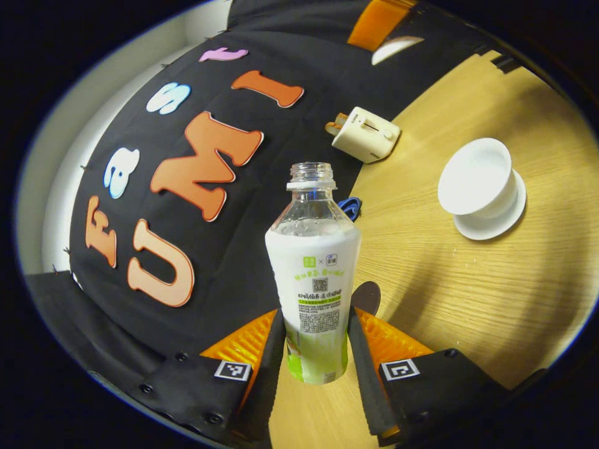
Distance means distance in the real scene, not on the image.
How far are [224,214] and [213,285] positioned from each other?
0.25 meters

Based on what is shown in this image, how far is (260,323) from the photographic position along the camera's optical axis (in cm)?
11.4

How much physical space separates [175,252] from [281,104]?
672 millimetres

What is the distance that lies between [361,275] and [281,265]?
245 mm

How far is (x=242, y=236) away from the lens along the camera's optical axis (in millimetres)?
573

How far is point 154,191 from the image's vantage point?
1.746 feet

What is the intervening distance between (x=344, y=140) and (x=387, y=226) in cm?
33.2

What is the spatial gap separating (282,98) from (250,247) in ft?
2.00

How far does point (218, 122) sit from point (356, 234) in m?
0.68

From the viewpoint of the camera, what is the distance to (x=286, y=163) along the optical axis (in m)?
0.60

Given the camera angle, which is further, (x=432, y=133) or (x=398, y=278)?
(x=432, y=133)

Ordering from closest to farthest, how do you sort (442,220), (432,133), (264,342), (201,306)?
(264,342), (442,220), (432,133), (201,306)

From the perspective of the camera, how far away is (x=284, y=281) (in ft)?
0.34

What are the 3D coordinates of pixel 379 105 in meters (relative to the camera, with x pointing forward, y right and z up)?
(0.542, 0.271, 0.477)

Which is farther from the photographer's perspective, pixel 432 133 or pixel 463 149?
pixel 432 133

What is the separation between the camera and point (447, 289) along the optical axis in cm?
13.2

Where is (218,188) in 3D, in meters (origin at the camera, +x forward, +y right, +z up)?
(0.554, -0.244, 0.121)

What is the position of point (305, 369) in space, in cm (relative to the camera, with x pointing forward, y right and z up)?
(11.8, 0.2, -12.9)

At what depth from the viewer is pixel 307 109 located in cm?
61.7

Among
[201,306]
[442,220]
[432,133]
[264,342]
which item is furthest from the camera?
[201,306]

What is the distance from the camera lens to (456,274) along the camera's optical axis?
13.1cm

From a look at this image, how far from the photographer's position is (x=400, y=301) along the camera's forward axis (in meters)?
0.18
